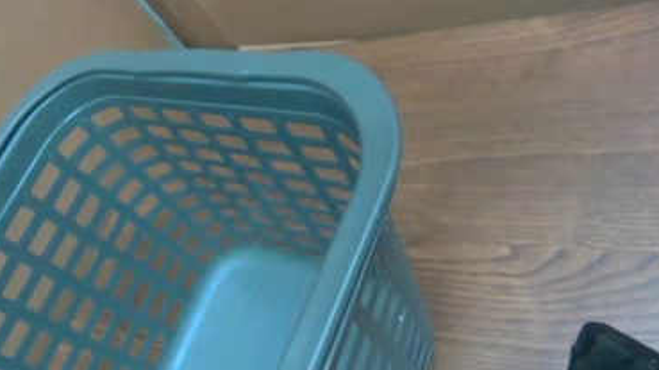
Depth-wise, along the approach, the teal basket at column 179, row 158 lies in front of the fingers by 34.6 centimetres.
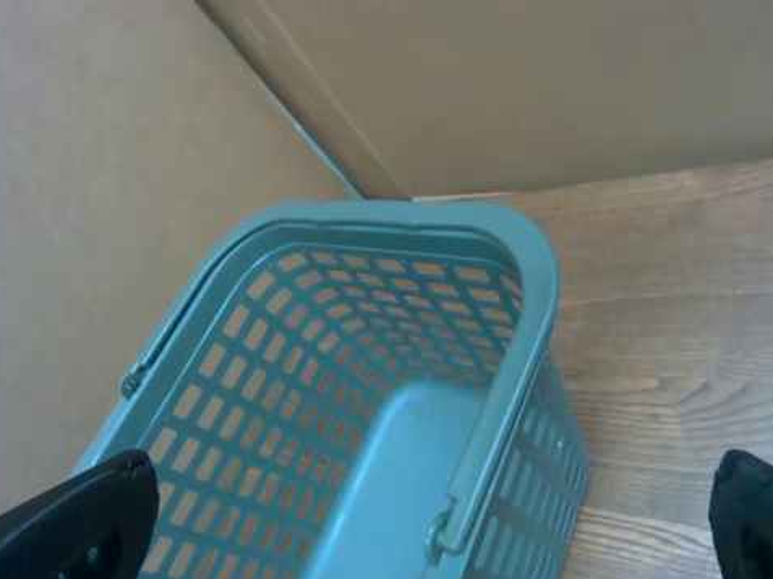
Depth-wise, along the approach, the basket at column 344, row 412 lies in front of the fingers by 35.1 centimetres.
